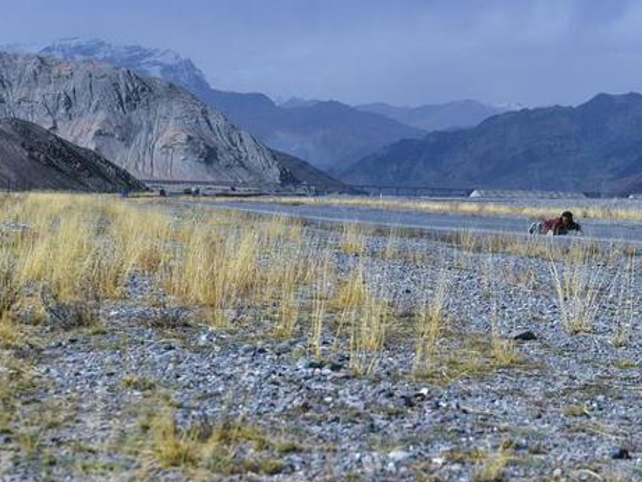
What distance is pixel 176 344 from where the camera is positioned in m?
7.90

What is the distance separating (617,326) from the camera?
9823mm

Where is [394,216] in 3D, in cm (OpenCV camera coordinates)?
(340, -112, 4412)

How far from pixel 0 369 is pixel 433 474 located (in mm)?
3263

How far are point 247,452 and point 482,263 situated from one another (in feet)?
42.8

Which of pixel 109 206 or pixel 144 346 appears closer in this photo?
pixel 144 346

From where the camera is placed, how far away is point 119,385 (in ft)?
20.8

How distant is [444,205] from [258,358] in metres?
60.5

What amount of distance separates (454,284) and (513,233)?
1571 cm

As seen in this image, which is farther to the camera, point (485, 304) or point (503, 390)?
point (485, 304)

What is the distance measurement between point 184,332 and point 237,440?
3489 millimetres

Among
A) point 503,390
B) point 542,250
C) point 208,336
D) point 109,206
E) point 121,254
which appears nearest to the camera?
point 503,390

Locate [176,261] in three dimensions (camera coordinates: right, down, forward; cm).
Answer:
(-193, 27, 1275)

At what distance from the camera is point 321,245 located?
21110 millimetres

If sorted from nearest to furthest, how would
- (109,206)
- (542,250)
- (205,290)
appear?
(205,290) → (542,250) → (109,206)

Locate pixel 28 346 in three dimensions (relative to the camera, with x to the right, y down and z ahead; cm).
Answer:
(-228, 82, 749)

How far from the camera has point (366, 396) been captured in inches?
249

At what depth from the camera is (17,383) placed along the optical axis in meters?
6.24

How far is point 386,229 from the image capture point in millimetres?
31262

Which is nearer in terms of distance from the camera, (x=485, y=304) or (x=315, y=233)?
(x=485, y=304)

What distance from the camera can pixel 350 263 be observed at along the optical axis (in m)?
16.6

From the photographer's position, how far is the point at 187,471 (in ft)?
15.4

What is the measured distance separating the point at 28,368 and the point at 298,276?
6.49 meters
